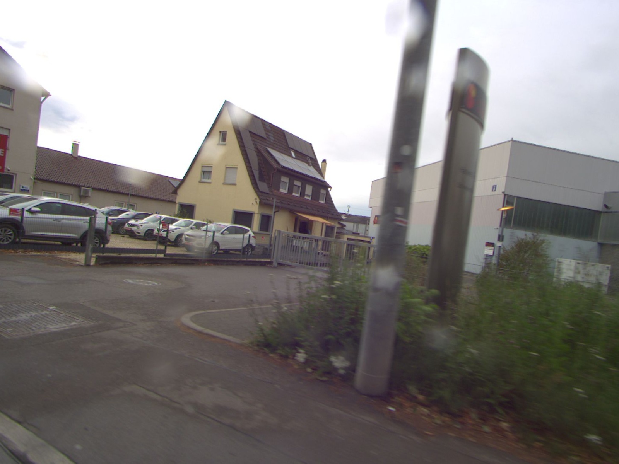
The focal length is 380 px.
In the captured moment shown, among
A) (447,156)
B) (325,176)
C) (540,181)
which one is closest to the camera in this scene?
(447,156)

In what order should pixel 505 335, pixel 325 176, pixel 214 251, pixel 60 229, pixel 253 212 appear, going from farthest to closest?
pixel 325 176 → pixel 253 212 → pixel 214 251 → pixel 60 229 → pixel 505 335

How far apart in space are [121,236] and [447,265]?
22503 mm

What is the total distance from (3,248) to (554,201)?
40521 mm

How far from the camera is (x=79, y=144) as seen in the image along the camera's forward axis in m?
38.5

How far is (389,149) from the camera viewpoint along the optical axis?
11.6ft

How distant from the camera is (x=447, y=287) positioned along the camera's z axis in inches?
197

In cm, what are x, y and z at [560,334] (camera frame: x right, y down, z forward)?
(262, 103, 394)

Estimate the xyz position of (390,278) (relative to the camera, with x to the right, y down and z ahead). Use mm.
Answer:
(743, 411, 3477)

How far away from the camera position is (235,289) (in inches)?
375

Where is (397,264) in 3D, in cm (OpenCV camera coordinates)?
(81, 29, 350)

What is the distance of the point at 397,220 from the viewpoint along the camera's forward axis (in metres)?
3.46

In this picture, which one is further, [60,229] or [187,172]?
[187,172]

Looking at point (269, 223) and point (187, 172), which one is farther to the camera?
point (187, 172)

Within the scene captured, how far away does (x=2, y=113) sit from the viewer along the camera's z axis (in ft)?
92.1

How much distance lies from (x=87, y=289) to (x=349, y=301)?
5.15 meters

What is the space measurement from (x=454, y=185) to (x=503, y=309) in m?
1.61

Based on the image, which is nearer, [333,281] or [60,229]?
[333,281]

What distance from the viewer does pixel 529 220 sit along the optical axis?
117ft

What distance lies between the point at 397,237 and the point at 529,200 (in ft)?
123

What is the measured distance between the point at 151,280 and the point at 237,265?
6.10 metres

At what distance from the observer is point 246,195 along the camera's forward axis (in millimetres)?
27448

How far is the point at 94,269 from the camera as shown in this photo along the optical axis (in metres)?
9.99
